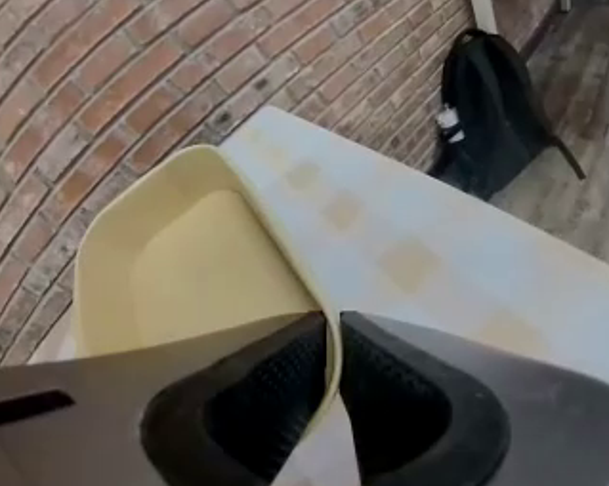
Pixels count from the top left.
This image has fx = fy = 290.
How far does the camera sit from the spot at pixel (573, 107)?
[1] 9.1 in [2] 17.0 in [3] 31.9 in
3
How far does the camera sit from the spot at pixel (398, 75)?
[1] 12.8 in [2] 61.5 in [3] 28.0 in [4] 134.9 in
3
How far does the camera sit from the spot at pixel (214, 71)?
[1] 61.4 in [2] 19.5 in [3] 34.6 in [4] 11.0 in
2
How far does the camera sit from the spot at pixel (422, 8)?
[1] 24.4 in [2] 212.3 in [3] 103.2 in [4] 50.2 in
1
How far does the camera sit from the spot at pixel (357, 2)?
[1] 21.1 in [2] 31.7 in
1
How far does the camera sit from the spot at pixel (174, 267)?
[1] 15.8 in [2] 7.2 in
2
